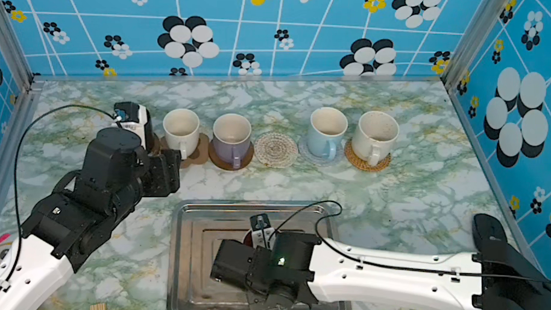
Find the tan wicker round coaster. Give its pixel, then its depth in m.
(350, 155), 1.063 m
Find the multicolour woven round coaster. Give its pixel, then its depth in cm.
(273, 149), 107.3 cm
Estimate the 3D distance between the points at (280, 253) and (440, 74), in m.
0.947
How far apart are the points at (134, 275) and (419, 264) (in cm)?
57.9
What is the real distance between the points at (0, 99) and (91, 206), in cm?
73.5
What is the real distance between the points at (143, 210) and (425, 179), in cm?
65.1
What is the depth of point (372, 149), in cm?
97.7
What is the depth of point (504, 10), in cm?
104.2
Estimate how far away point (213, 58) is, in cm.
122.1
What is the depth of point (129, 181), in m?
0.572
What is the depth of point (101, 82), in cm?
122.9
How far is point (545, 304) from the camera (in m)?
0.464
